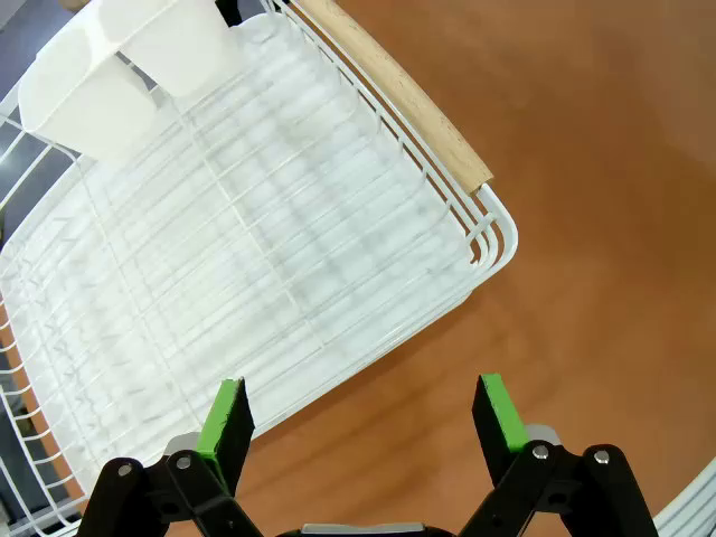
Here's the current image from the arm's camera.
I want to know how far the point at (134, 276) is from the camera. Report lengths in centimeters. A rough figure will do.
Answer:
It's about 31 cm away.
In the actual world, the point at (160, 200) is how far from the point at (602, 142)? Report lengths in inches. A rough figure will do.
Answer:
My estimate is 15 in.
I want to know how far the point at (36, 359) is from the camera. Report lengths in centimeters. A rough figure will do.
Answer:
32 cm or so.
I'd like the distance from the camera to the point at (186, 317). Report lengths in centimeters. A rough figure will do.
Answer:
Depth: 30 cm.
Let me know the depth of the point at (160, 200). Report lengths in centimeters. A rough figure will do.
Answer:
Close to 32 cm.
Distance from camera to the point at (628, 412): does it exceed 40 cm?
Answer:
No
